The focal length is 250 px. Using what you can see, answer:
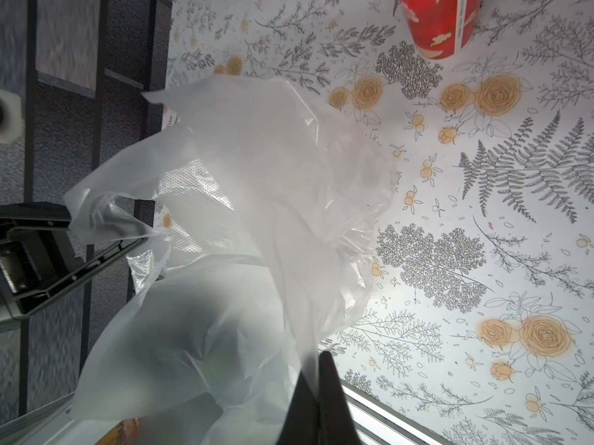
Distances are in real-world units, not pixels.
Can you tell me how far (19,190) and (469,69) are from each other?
714 mm

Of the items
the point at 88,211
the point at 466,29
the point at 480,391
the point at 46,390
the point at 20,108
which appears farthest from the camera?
the point at 46,390

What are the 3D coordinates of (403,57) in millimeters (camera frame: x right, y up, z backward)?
(134, 192, -304)

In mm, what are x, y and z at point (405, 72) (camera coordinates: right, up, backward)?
(136, 174, -303)

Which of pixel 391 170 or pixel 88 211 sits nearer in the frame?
pixel 88 211

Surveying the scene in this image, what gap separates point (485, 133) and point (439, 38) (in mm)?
105

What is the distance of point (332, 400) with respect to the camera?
70 millimetres

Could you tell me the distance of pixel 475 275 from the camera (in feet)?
0.880

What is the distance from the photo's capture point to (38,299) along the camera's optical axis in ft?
0.551

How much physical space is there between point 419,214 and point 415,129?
98 mm

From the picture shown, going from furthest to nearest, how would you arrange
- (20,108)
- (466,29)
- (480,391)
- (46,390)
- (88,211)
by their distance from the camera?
1. (46,390)
2. (20,108)
3. (480,391)
4. (466,29)
5. (88,211)

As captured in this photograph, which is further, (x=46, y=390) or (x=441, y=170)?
(x=46, y=390)

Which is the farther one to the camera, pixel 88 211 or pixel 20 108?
pixel 20 108

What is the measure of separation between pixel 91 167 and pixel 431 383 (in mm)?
700

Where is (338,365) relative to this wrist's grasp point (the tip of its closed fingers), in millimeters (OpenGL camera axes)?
(54, -145, -268)

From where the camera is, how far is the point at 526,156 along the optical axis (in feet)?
0.792

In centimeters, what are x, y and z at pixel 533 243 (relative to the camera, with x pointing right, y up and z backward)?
(24.5, -2.0, -24.0)

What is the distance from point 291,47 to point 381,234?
30.3 cm

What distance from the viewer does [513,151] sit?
24.7cm

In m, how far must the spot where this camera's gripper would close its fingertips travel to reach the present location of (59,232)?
0.190

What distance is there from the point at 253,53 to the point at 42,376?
73.7 centimetres

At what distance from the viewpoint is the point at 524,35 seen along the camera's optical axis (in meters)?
0.240

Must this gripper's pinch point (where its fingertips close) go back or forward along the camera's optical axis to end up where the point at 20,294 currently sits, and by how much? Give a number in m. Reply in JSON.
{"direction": "forward", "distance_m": 0.068}

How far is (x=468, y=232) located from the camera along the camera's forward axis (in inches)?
10.67

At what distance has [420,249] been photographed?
0.299 meters

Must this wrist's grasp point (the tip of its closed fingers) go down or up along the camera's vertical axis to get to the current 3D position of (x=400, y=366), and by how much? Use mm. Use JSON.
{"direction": "down", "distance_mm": 124}

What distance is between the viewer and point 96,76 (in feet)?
1.713
